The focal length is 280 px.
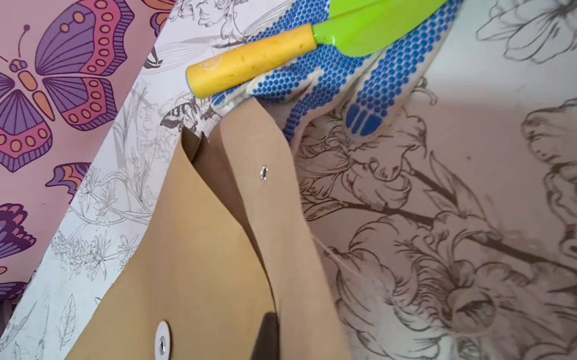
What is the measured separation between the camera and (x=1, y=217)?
1.268ft

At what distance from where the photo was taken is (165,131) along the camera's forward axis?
28.8cm

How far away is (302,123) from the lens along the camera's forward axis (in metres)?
0.194

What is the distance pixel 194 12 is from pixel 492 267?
346 mm

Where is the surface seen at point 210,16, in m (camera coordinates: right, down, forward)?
(-0.084, -0.164, 0.294)

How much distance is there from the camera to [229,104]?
23.1 centimetres

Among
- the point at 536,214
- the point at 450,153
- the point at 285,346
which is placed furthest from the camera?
the point at 450,153

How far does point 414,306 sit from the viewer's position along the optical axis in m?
0.141

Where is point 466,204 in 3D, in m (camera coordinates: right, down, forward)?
(0.085, 0.010, 0.139)

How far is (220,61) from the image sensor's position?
20.7 cm

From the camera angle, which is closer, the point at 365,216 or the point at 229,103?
the point at 365,216

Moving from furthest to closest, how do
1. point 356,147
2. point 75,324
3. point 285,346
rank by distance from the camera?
point 75,324 → point 356,147 → point 285,346

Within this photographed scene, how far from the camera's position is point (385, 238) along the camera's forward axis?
0.504 feet

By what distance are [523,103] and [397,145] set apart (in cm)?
5.7

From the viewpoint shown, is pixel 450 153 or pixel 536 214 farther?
pixel 450 153

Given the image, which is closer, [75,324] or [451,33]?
[451,33]

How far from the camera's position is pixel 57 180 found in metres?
0.417

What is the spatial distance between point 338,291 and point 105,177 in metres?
0.306

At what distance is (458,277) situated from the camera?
0.442ft

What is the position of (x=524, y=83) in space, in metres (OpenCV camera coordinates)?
(0.112, -0.043, 0.138)

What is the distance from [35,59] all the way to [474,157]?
1.549 ft

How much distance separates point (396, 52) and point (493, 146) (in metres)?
0.071

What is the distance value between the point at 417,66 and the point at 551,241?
10.0 centimetres
